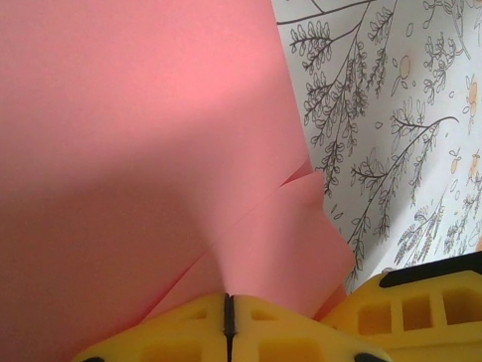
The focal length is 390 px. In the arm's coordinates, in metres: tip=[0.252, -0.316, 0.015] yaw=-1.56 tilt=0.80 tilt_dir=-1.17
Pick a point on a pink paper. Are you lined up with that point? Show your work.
Pink paper: at (99, 120)
Spot straight below the gripper: (221, 309)
Error right in the image ~ -0.028 m
Error up in the image ~ 0.047 m
Image right, in the arm's axes = (cos(yaw), sin(yaw)) = (cos(-1.56), sin(-1.56)) = (0.011, -1.000)
Image up, in the arm's axes = (-sin(yaw), cos(yaw)) = (1.000, 0.011)
Move = error right * image right + error up * image up = -0.028 * (0.011, -1.000) + 0.047 * (1.000, 0.011) = (0.047, 0.029) m
Target = tip + move = (0.252, -0.316) + (0.047, 0.029) = (0.299, -0.287) m
Length of the move = sqrt(0.047**2 + 0.029**2) = 0.055 m
Lined up (within 0.02 m)? 0.055 >= 0.02, so no
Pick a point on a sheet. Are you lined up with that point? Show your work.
Sheet: at (406, 29)
Spot straight below the gripper: (221, 309)
Error right in the image ~ 0.095 m
Error up in the image ~ 0.076 m
Image right, in the arm's axes = (cos(yaw), sin(yaw)) = (cos(-1.56), sin(-1.56)) = (0.011, -1.000)
Image up, in the arm's axes = (-sin(yaw), cos(yaw)) = (1.000, 0.011)
Move = error right * image right + error up * image up = 0.095 * (0.011, -1.000) + 0.076 * (1.000, 0.011) = (0.077, -0.094) m
Target = tip + move = (0.252, -0.316) + (0.077, -0.094) = (0.329, -0.410) m
Length of the move = sqrt(0.077**2 + (-0.094)**2) = 0.122 m
Lined up (within 0.02 m)? 0.122 >= 0.02, so no
